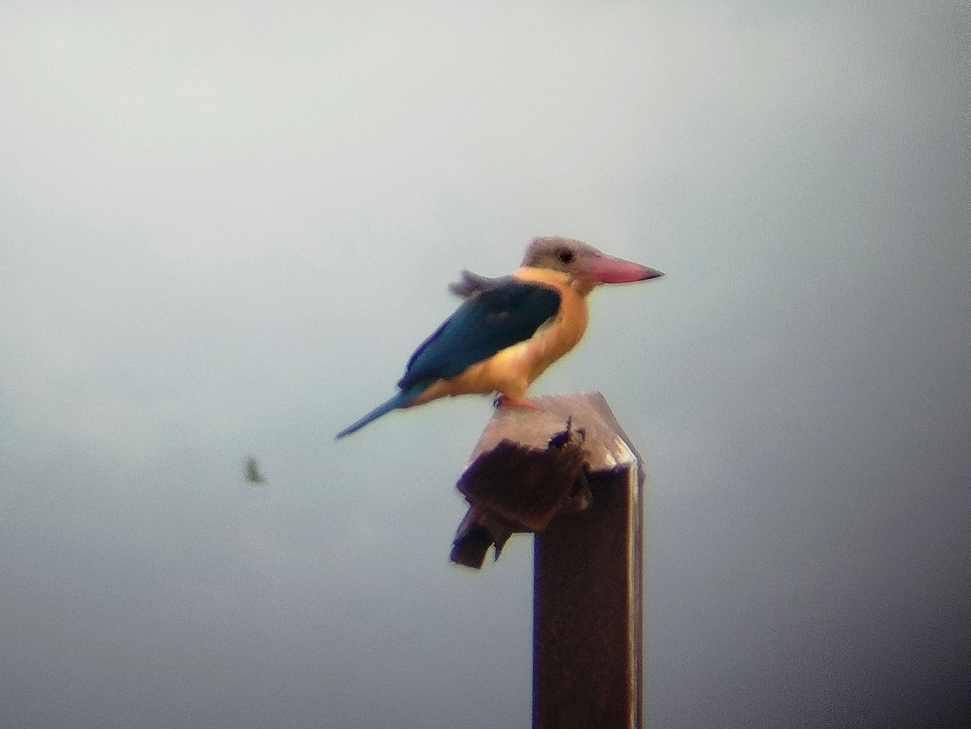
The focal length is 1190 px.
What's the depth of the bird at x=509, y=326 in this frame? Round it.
I'd estimate 115cm.
